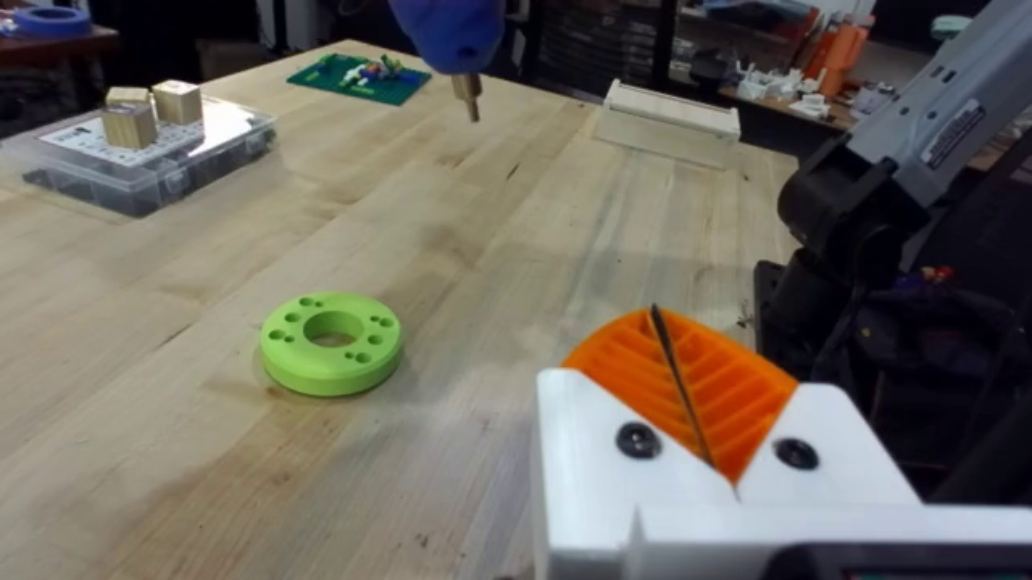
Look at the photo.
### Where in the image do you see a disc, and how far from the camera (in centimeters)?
(331, 342), 40.5 cm

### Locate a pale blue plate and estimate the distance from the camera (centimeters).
Pale blue plate not visible

